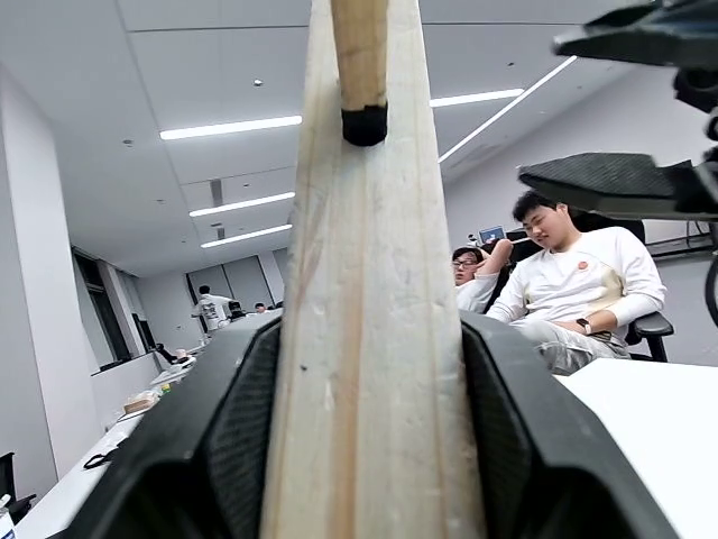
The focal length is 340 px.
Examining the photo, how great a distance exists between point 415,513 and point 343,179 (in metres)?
0.079

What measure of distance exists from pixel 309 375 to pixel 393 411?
1.9 centimetres

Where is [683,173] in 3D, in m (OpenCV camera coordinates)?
(0.120, -0.046, 0.128)

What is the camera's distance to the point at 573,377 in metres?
0.651

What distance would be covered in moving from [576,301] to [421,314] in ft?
4.687

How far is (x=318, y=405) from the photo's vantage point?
0.230 ft

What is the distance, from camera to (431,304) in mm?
78

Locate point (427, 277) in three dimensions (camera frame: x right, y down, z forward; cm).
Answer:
(1.5, -0.4, 8.1)

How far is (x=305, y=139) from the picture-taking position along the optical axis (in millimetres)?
99

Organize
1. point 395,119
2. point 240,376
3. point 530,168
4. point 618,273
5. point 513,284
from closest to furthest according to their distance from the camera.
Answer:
point 240,376, point 395,119, point 530,168, point 618,273, point 513,284

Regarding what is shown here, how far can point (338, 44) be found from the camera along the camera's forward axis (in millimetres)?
85

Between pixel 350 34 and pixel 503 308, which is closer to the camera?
pixel 350 34

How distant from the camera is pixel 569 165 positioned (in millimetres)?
127

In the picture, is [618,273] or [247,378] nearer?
[247,378]

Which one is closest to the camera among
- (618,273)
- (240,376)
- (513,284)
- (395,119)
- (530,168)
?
(240,376)

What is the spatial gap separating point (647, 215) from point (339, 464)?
5.59 inches

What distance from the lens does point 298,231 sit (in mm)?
88

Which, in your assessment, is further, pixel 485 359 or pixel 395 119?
pixel 395 119

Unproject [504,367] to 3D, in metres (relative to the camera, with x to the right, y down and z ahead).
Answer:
(0.025, 0.013, 0.061)

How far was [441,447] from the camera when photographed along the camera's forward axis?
0.066 m

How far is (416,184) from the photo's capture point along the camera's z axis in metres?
0.091

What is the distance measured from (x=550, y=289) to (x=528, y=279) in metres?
0.109

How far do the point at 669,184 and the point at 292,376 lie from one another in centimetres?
15.1
